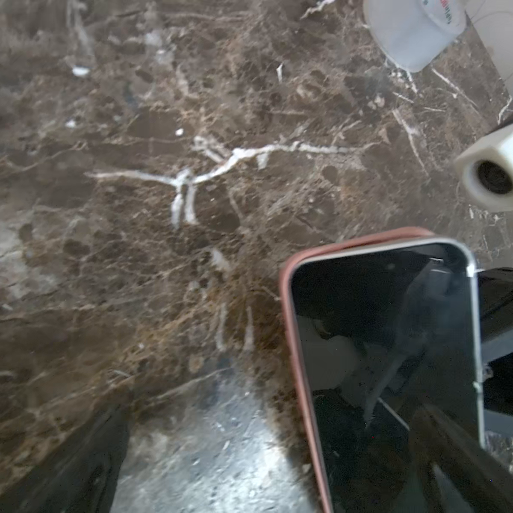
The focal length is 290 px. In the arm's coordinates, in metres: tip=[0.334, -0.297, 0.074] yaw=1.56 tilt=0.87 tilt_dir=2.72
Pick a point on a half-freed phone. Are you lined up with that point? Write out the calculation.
Half-freed phone: at (378, 296)
Going straight down, the gripper lands at: (212, 398)
Gap right in the image ≈ 0.043 m
Gap up in the image ≈ 0.039 m
Image right, in the arm's axes = (cos(yaw), sin(yaw)) = (cos(1.56), sin(1.56)) = (0.011, 1.000)
Image up, in the arm's axes = (-sin(yaw), cos(yaw)) = (-1.000, 0.011)
Move = gap right · image right + gap up · image up = 0.043 · (0.011, 1.000) + 0.039 · (-1.000, 0.011) = (-0.039, 0.043) m
Target = tip + move = (0.334, -0.297) + (-0.039, 0.043) = (0.295, -0.254) m
Length of the move = √((-0.039)² + 0.043²) = 0.058 m
Lined up (within 0.02 m)? 0.058 ≥ 0.02, so no
